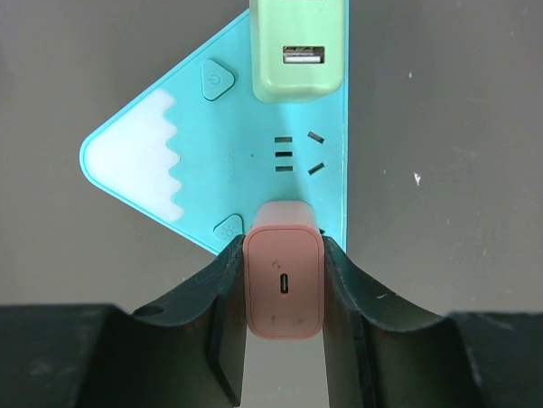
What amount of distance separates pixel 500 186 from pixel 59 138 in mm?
238

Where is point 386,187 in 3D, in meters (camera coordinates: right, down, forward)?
(0.059, -0.008, 0.180)

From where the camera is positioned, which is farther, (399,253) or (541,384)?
(399,253)

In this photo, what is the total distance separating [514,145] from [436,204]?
45 millimetres

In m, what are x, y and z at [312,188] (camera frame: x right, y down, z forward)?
(0.018, -0.007, 0.152)

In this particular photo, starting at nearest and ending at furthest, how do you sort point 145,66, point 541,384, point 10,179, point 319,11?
point 541,384 < point 319,11 < point 145,66 < point 10,179

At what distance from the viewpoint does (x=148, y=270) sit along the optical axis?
214 millimetres

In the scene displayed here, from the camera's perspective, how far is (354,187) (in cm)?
18.3

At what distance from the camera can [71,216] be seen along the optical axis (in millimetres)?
213

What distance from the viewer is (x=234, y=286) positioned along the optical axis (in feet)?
0.338

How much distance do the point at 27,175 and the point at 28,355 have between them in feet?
0.716

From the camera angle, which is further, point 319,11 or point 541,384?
point 319,11

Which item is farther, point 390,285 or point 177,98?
point 390,285

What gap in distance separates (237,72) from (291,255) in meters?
0.075

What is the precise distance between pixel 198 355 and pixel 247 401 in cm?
18.9

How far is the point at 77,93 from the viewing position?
7.63 inches

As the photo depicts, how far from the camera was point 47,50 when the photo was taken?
190mm

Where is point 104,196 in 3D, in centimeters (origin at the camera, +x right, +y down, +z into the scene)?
(-9.7, -0.4, 20.6)

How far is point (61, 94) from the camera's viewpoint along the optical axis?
19.5 cm

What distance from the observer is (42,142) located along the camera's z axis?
204mm

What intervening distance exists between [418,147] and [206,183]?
10.5cm

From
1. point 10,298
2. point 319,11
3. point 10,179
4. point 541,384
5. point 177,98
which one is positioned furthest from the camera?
point 10,298

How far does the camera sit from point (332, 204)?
155mm
